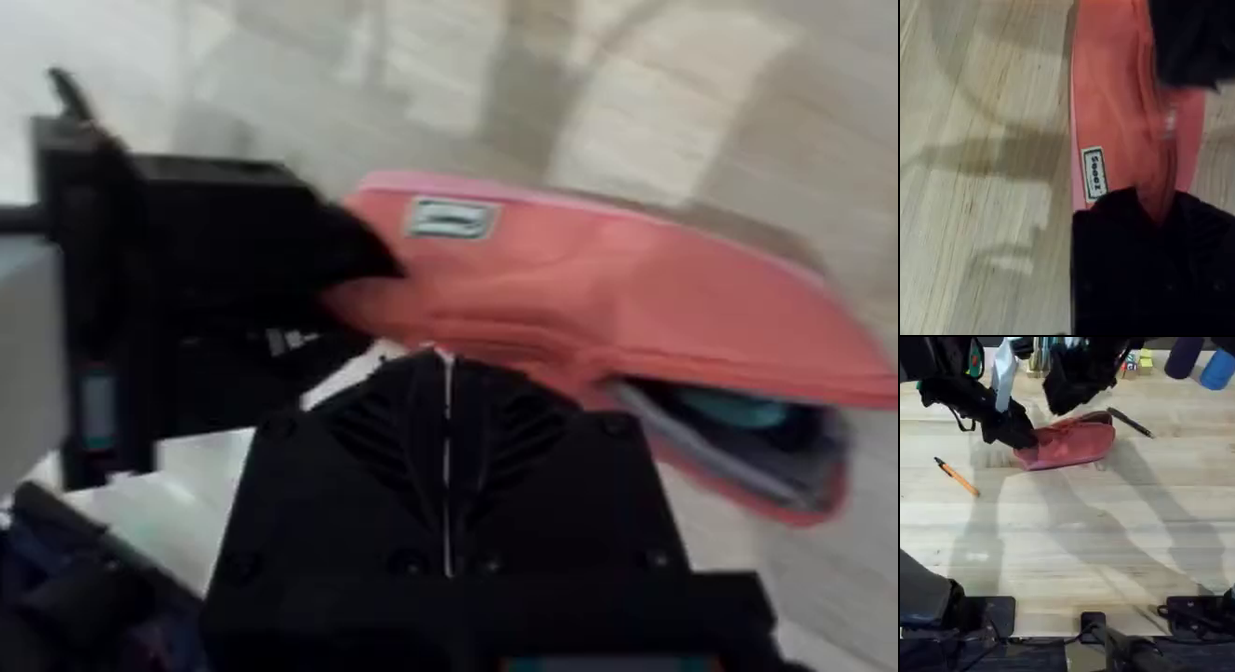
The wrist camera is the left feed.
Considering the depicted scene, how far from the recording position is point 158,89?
0.356 metres

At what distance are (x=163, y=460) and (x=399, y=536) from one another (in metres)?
0.380

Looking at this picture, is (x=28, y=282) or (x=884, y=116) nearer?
(x=28, y=282)

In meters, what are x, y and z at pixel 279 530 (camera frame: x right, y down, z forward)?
(-0.030, 0.035, 0.122)

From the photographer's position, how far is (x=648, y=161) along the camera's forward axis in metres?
0.282

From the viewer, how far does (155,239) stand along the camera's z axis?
0.193 meters

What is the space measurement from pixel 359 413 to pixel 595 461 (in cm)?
5.5

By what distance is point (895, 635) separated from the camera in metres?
0.312

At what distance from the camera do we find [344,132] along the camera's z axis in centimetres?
32.6

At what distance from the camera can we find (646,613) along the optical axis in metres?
0.098

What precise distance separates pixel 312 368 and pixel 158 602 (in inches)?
13.34

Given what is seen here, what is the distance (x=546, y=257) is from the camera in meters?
0.259

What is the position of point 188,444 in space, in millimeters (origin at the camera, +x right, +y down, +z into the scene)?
(-168, 70, 439)

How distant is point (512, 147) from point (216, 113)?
15.8 centimetres

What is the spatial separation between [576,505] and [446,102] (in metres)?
0.224

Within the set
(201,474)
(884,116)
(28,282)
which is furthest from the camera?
(201,474)

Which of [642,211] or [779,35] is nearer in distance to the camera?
[779,35]

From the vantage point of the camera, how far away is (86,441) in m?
0.193

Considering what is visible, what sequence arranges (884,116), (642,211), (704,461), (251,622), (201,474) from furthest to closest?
(201,474) > (642,211) > (884,116) > (704,461) > (251,622)

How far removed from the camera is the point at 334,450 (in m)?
0.141

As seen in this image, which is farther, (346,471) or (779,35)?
(779,35)

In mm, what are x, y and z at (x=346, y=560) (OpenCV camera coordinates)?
(-17, 38, 116)

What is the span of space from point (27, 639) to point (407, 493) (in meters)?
0.408
